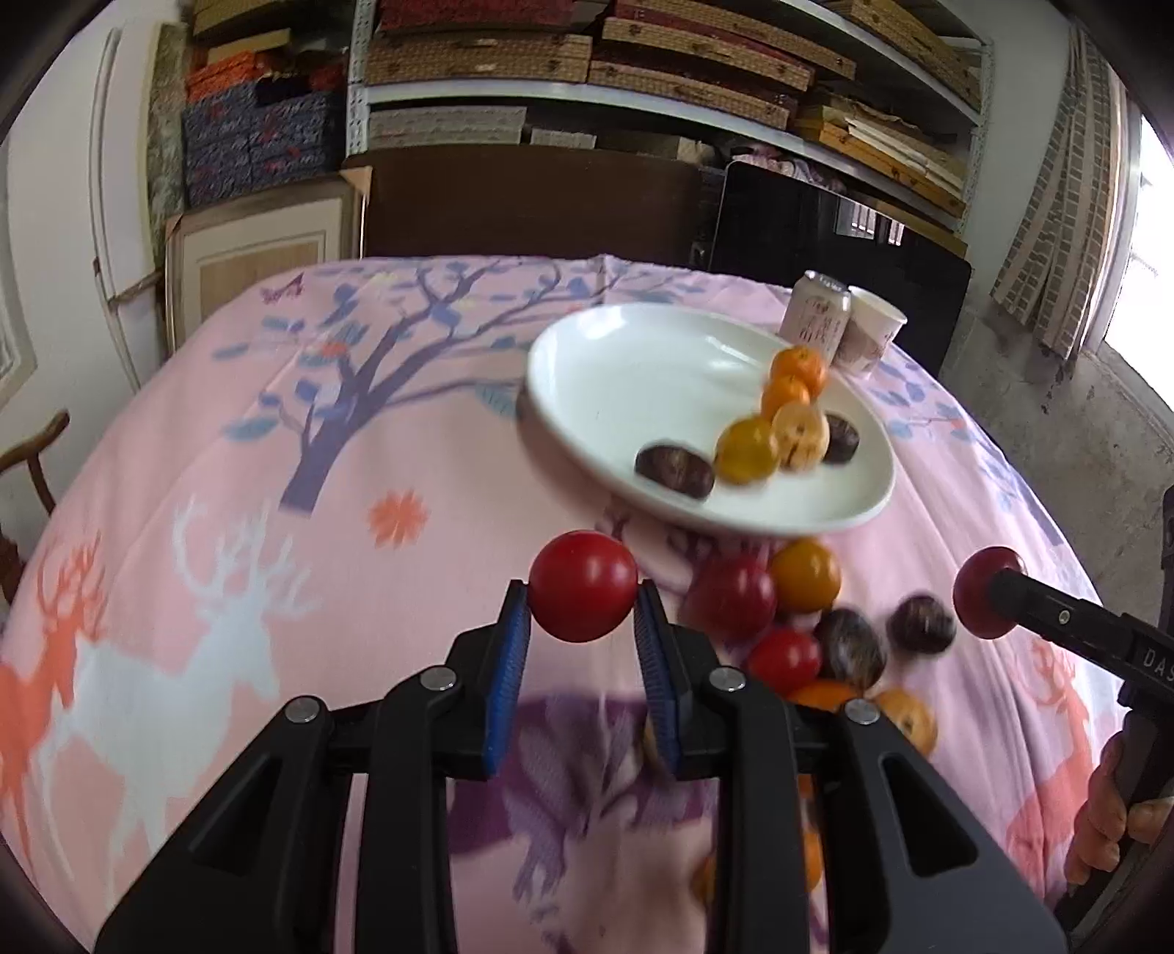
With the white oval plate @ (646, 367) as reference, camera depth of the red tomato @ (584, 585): closer.
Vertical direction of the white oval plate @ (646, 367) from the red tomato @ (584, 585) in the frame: up
